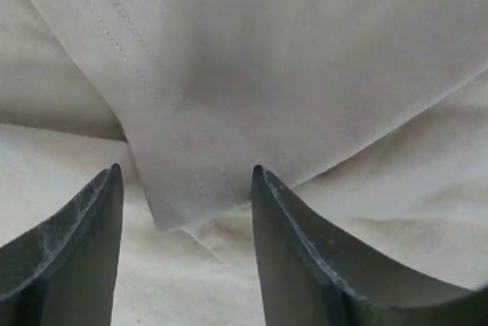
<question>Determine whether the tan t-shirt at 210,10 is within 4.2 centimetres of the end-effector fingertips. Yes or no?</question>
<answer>No</answer>
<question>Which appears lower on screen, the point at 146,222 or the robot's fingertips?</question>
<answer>The point at 146,222</answer>
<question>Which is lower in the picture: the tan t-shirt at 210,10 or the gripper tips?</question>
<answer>The gripper tips</answer>
